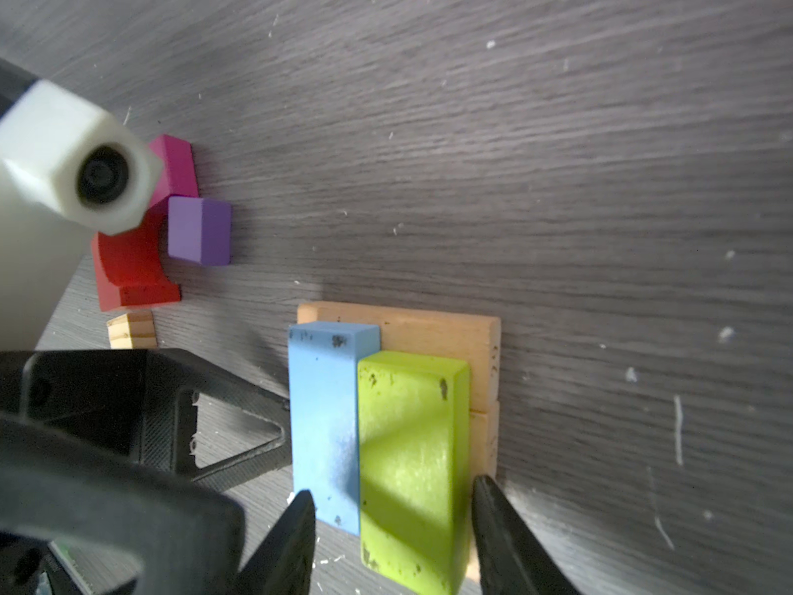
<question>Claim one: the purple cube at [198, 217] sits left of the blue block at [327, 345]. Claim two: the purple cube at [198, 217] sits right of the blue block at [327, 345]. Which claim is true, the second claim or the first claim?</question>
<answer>the first claim</answer>
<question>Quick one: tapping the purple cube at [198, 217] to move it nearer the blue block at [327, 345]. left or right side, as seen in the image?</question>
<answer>left</answer>
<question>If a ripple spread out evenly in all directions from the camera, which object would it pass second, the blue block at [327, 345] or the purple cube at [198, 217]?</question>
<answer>the purple cube</answer>
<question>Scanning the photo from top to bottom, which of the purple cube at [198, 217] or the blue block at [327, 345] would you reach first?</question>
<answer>the purple cube</answer>
